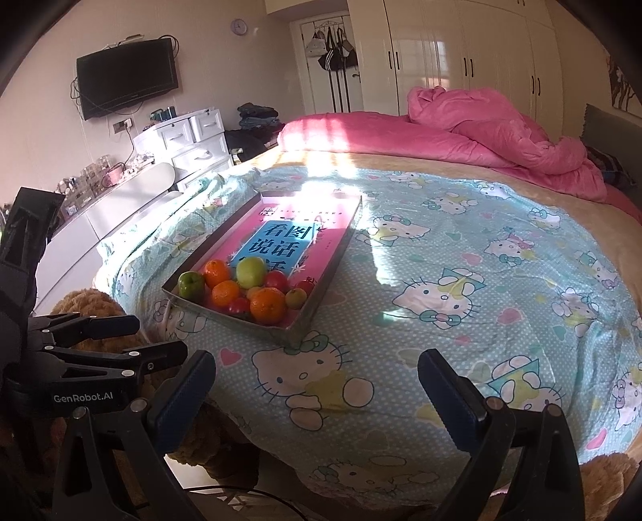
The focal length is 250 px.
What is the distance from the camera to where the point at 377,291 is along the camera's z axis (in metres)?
0.295

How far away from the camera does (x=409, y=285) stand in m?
0.295

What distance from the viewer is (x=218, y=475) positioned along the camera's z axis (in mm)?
345

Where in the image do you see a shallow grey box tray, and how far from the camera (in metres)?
[223,318], 0.263 metres

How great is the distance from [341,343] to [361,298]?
0.219 ft

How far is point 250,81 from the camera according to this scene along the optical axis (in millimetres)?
1820

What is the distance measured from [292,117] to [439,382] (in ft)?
11.138

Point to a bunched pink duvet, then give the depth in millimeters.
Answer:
[482,132], 565 millimeters

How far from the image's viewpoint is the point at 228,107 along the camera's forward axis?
1720 millimetres

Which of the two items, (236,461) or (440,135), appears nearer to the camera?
(236,461)

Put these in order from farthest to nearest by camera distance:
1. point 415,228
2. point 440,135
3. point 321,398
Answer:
1. point 440,135
2. point 415,228
3. point 321,398

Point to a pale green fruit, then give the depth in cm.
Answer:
[250,271], 29.7 cm

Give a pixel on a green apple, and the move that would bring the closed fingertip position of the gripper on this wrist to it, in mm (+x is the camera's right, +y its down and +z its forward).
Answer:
(191, 285), offset (-160, -30, 151)

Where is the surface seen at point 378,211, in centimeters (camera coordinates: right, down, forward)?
(11.3, -13.1, 44.1)

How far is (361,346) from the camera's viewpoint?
0.241 m

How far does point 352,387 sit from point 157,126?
5.142ft

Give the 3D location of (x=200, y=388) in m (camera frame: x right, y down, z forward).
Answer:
(-0.049, 0.045, 0.087)

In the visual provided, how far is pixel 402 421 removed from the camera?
0.181 m

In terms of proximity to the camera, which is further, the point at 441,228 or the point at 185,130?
the point at 185,130

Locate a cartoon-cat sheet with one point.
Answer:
[462,281]

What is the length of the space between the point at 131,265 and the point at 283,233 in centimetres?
33.5

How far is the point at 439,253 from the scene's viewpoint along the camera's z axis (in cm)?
33.3
